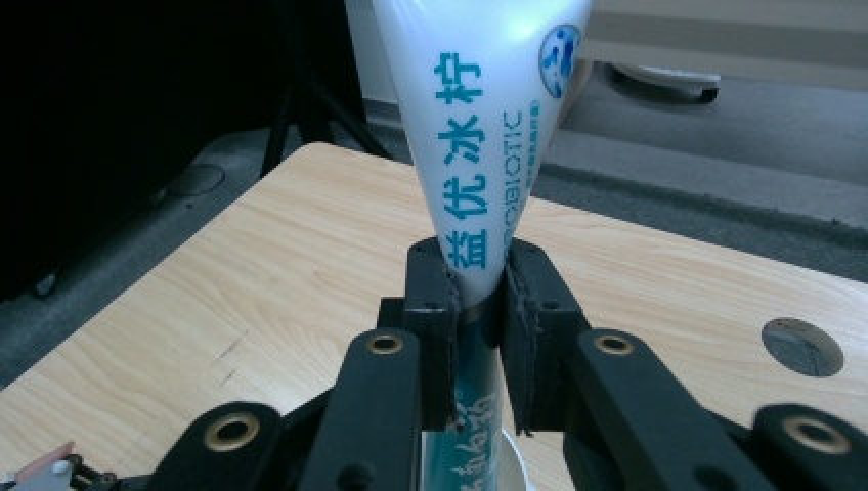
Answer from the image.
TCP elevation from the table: 9 inches
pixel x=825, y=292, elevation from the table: 0 inches
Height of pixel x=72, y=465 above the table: 2 inches
